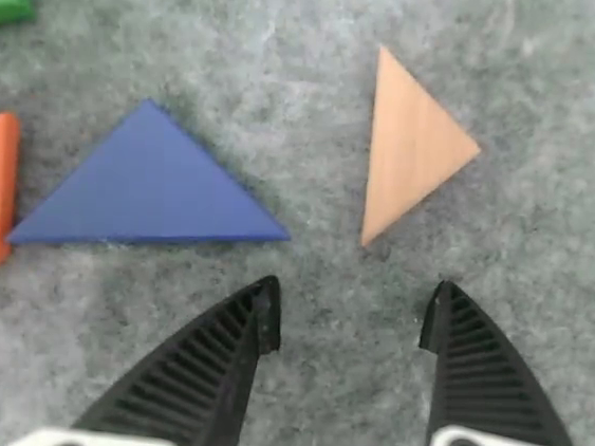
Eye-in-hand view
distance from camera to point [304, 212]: 120mm
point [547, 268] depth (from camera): 122mm
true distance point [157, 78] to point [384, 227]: 66mm
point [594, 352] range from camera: 123mm
